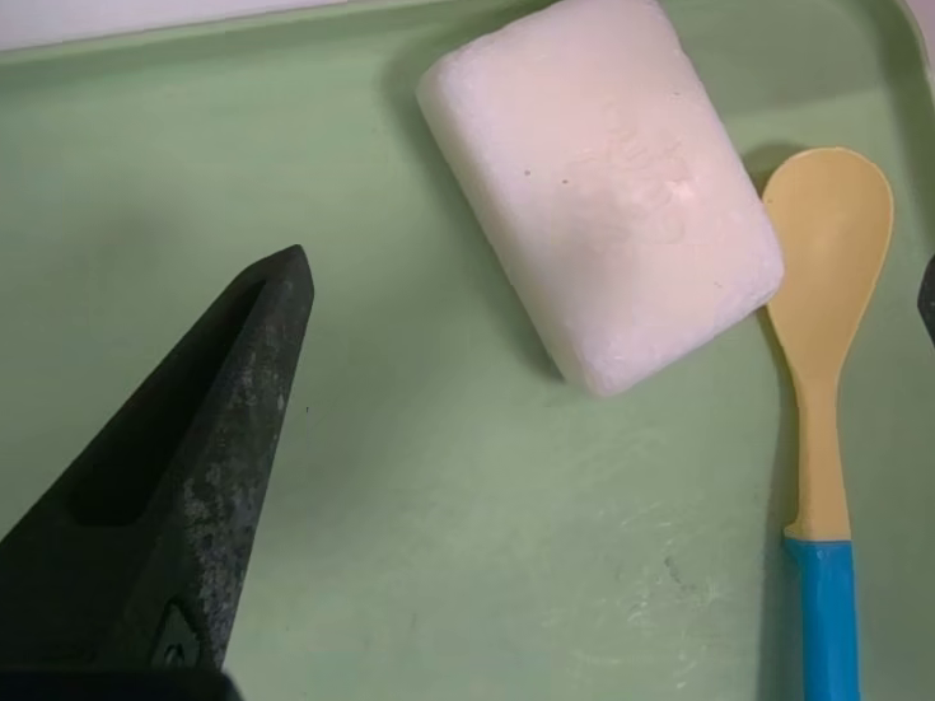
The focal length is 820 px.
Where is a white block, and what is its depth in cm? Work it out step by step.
Location: (565, 106)
Opposite edges: (521, 19), (691, 348)
Apparent size = sqrt((691 - 521)^2 + (348 - 19)^2) = 370 px
Actual size ≈ 8.4 cm
Depth = focal length * actual size / apparent size = 820 * 8.4 / 370 = 18.6 cm
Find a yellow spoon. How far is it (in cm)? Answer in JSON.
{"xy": [831, 208], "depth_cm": 22.1}
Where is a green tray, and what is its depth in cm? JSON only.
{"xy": [519, 579], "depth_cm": 20.1}
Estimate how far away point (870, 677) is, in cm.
22.5
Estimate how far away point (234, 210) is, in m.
0.19
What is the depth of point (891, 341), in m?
0.24
